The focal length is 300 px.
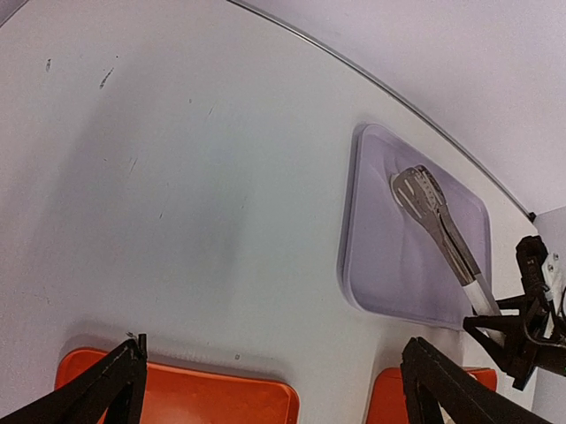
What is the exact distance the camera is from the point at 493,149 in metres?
0.49

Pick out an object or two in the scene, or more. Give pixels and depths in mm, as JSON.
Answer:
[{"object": "tray", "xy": [380, 260], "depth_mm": 300}]

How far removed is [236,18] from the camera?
315 mm

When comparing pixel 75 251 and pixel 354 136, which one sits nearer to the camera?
pixel 75 251

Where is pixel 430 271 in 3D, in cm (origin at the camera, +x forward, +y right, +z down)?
(33.3, 19.2, 8.0)

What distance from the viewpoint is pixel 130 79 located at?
0.24 m

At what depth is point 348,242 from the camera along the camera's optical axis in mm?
284

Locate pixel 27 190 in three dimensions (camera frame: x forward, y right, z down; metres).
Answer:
(0.174, -0.187, -0.013)

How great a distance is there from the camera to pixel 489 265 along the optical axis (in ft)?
1.31

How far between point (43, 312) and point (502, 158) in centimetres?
75.0

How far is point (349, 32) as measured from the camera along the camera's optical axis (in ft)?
1.20

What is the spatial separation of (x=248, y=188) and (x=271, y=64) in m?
0.16

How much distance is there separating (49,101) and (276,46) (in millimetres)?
257

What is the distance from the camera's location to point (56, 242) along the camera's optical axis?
0.18 meters

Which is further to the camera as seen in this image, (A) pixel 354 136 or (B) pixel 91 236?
(A) pixel 354 136

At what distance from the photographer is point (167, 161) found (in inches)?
9.16

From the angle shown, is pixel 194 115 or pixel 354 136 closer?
pixel 194 115

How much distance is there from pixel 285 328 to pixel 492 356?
234 millimetres
